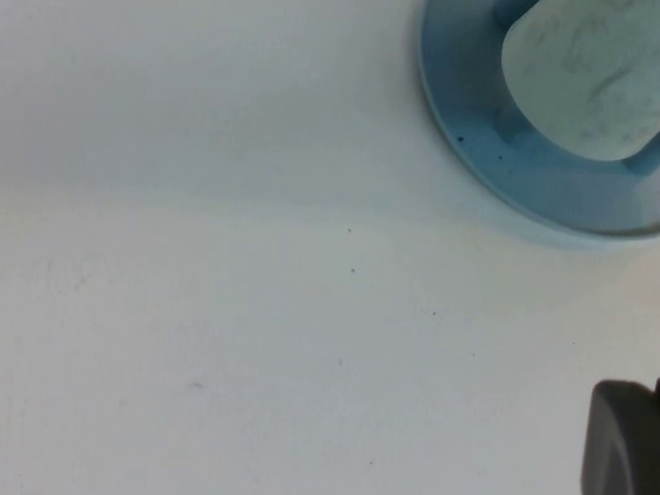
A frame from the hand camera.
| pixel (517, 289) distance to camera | 0.38 m |
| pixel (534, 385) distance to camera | 0.36 m |
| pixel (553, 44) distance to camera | 0.31 m |
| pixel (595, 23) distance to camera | 0.29 m |
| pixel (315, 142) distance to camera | 0.38 m |
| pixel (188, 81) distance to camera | 0.37 m |
